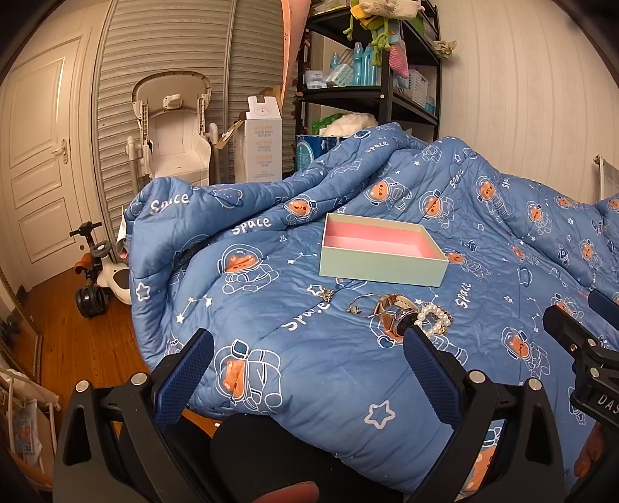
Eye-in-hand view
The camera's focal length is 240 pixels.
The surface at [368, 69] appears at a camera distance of 72 centimeters.
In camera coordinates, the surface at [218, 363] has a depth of 24 centimeters.
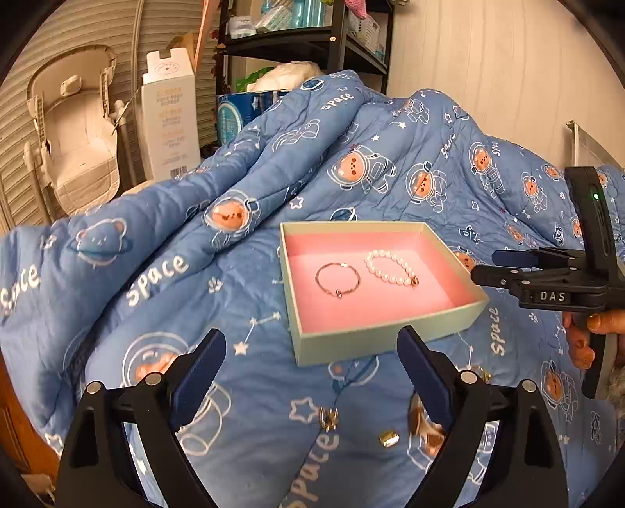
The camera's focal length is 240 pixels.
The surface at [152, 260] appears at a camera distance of 21 centimeters.
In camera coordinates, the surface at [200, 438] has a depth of 12 centimeters.
